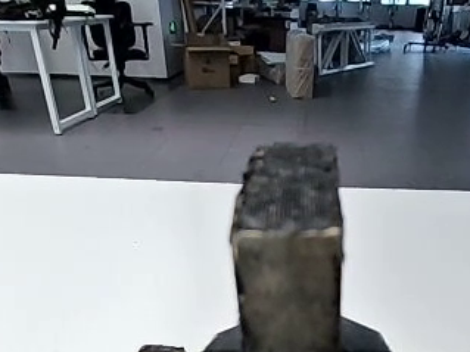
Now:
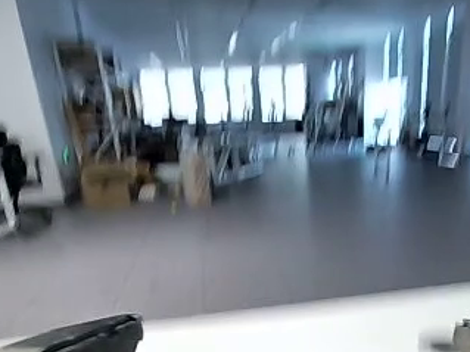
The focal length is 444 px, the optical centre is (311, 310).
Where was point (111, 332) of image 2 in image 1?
on the gripper
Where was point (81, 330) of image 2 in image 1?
on the gripper
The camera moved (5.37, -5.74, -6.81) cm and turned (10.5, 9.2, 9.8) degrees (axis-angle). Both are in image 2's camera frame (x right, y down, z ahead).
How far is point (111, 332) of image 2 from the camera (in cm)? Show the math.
In image 1: it moves with the camera, so can't triangulate
Estimated depth ≈ 8.8 cm
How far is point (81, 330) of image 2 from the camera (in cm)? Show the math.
In image 1: it moves with the camera, so can't triangulate
Estimated depth ≈ 8.0 cm
